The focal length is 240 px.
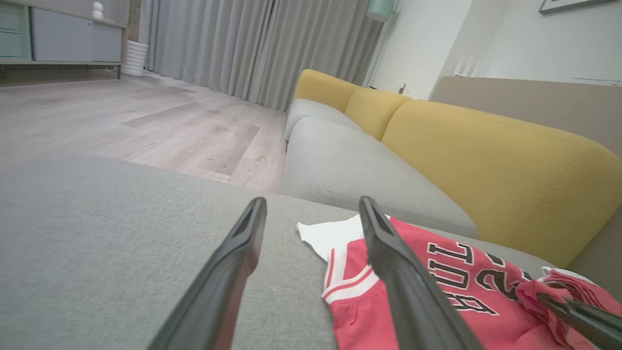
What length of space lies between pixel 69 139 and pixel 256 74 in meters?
2.689

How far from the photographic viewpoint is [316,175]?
2.205 ft

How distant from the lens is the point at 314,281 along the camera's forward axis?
0.799ft

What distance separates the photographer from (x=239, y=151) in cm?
156.5

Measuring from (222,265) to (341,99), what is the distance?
2831 millimetres

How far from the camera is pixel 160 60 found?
122.26 inches

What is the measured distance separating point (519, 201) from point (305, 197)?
0.624 metres

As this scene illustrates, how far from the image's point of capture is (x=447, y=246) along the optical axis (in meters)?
0.293

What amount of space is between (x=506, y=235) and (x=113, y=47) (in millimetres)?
3092

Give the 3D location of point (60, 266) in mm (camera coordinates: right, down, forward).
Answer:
(-201, 64, 180)

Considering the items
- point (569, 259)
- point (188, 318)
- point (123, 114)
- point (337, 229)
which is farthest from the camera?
point (123, 114)

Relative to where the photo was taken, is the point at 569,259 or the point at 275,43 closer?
the point at 569,259

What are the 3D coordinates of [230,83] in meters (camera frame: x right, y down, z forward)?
(-1.141, -1.449, 3.321)

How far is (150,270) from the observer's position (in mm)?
201

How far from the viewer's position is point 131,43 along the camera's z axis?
93.64 inches

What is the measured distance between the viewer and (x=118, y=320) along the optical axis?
159 millimetres

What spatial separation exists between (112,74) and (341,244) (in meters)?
3.163

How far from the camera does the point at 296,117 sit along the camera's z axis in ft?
5.841

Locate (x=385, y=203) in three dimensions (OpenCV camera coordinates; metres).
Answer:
(0.197, 0.046, 0.638)

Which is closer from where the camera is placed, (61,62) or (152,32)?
(61,62)

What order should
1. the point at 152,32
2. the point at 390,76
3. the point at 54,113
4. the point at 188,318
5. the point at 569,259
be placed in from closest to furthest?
1. the point at 188,318
2. the point at 569,259
3. the point at 54,113
4. the point at 390,76
5. the point at 152,32

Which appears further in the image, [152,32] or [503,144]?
[152,32]

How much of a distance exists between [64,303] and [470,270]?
39.5 cm
